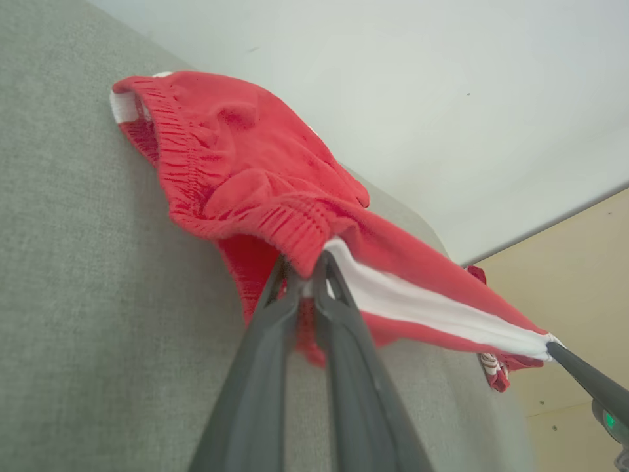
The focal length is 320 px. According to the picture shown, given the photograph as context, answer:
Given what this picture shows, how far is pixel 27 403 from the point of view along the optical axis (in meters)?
0.093

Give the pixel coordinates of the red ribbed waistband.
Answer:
(293, 229)

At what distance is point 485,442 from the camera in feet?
1.155

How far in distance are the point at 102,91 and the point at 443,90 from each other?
608 millimetres

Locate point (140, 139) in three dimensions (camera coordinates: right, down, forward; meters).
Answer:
(-0.098, -0.055, 0.172)

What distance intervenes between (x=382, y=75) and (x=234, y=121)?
444 mm

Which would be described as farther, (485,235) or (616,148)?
(485,235)

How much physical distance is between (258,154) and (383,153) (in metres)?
0.573

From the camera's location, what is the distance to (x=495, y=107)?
69.2 cm

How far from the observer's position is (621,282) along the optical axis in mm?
996

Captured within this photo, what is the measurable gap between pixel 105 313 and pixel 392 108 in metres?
0.614

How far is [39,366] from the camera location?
99mm

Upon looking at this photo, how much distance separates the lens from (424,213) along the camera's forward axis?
38.95 inches

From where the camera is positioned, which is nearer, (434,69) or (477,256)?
(434,69)

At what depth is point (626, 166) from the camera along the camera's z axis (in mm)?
1074

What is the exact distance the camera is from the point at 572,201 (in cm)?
116.0

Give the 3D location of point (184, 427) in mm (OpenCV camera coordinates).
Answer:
(-52, 77, 126)

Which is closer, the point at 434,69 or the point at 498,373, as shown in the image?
the point at 498,373
